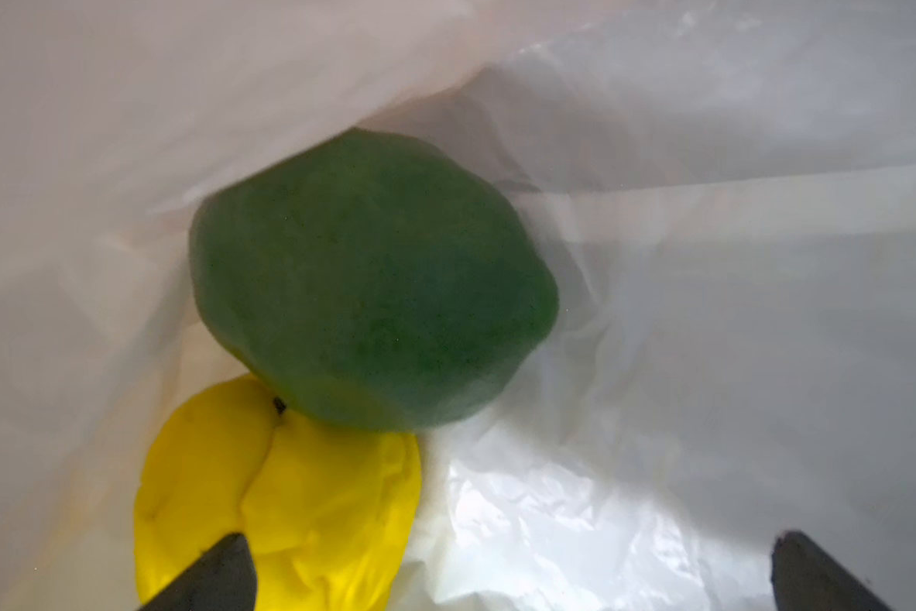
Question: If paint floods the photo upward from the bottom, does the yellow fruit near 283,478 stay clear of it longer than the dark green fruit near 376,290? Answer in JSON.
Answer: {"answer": "no"}

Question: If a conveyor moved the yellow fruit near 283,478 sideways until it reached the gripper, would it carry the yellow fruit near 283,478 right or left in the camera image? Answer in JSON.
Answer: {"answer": "right"}

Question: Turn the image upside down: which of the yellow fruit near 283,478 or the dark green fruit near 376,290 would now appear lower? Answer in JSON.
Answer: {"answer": "the dark green fruit"}

